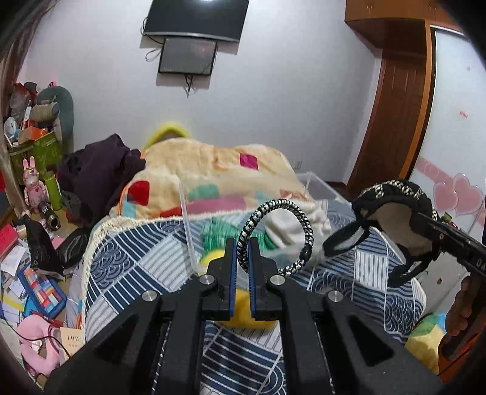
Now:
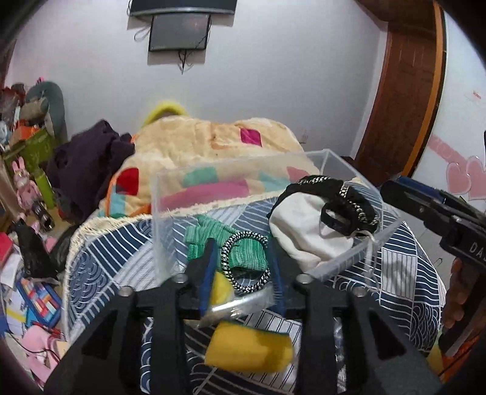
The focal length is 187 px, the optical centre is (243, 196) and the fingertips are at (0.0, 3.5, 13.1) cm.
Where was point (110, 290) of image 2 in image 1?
[134, 271]
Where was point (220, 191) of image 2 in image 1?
[222, 205]
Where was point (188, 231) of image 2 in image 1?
[204, 227]
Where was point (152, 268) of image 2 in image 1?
[173, 254]
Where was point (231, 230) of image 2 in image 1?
[237, 228]
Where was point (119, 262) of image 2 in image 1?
[143, 250]
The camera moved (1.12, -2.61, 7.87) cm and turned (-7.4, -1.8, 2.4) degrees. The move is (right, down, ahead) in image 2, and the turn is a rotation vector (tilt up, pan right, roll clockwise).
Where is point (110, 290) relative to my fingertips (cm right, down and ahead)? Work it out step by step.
Match in image 1: (134, 271)
Lens distortion: too large to triangulate
Estimated depth ≈ 15.4 cm
Right of the camera ≈ -15.3 cm
Down from the camera ≈ 10.9 cm
From the fingertips = (right, down, depth) - fingertips = (-15.3, 10.9, 15.4) - (0.0, 3.5, 13.1) = (-15.3, 7.4, 2.3) cm
Would closing now pinch that exact spot? no
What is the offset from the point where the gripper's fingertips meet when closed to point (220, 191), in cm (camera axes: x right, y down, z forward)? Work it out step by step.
Match in image 1: (222, 205)
Lens distortion: small
Corrected for the turn = (222, 205) rotated by (7.4, 1.8, -2.4) degrees = (228, 182)
Shift in y = 182 - 191 = -9 px, too small to triangulate
Estimated depth ≈ 25.0 cm
Right of the camera = (x - centre x) × depth / focal length = (220 - 243) × 25.0 / 187 = -3.1 cm
Down from the camera = (y - centre y) × depth / focal length = (191 - 196) × 25.0 / 187 = -0.7 cm
From the fingertips = (right, down, depth) - fingertips = (-3.1, -0.7, 25.0) - (0.0, 3.5, 13.1) = (-3.1, -4.2, 11.9) cm
Would closing now pinch that exact spot? no
